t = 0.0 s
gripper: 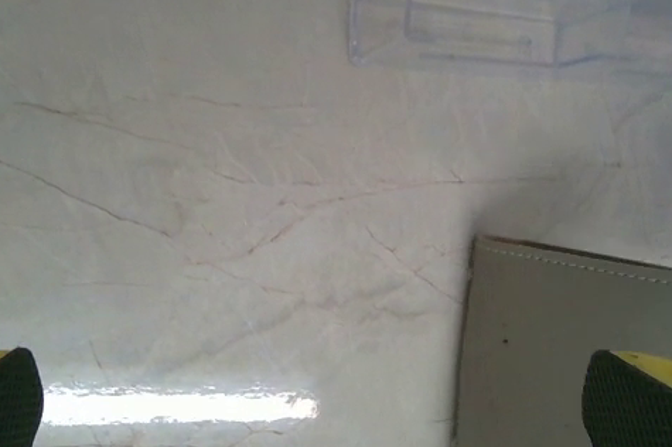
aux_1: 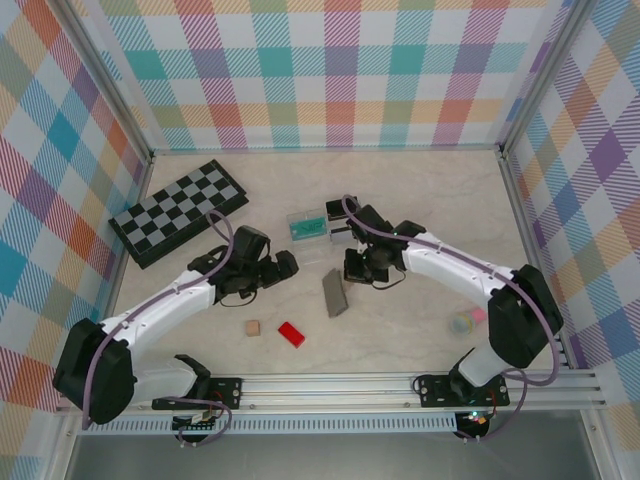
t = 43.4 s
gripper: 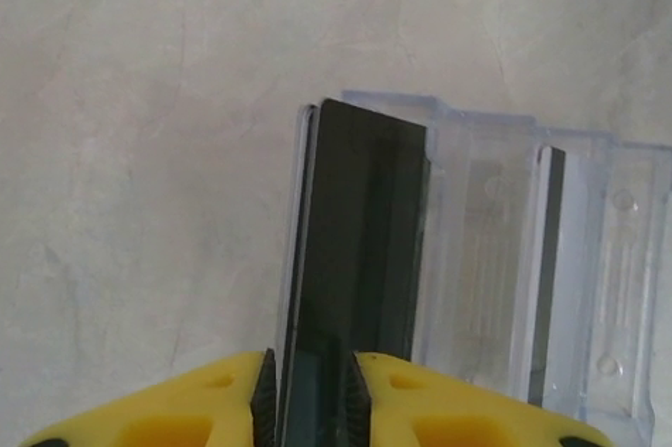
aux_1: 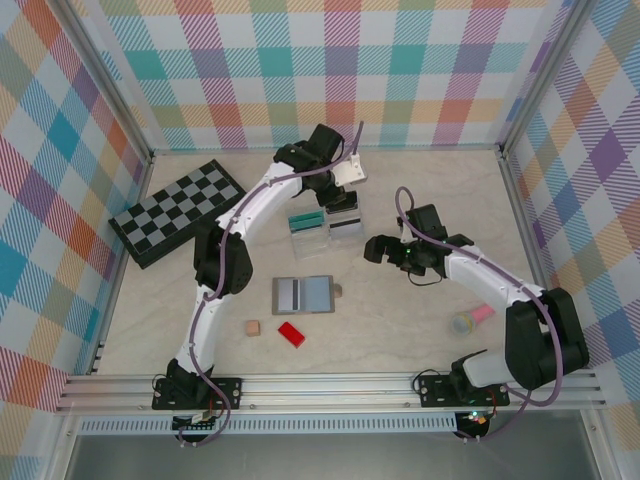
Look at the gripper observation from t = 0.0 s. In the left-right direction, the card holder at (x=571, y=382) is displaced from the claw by 9.0 cm right.
